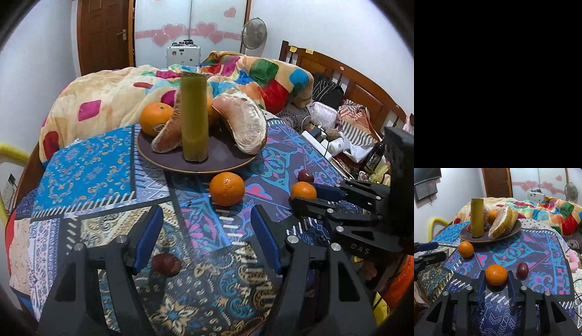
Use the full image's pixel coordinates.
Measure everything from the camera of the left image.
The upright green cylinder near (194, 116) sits 17.9 centimetres from the camera.
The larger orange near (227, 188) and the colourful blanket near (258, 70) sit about 73.4 centimetres from each other.
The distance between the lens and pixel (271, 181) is 20.0 centimetres.
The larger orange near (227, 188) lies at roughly 15.1 centimetres from the camera.
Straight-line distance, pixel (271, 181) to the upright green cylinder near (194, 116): 12.8 centimetres.
